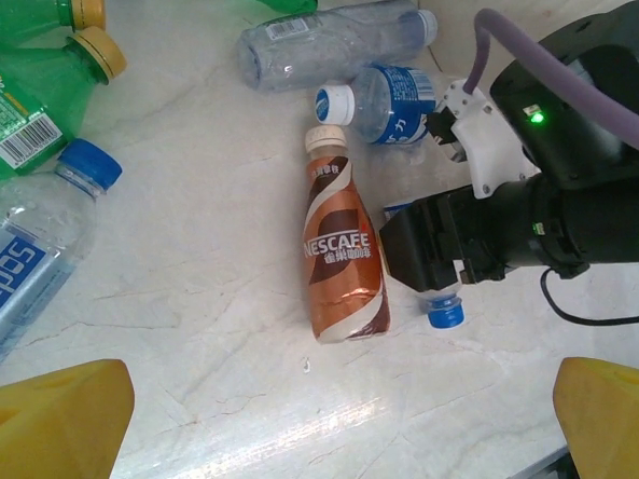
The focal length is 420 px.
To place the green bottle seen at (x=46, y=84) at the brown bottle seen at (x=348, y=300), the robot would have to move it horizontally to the right in the image.
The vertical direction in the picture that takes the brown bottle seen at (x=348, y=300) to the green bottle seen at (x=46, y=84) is up.
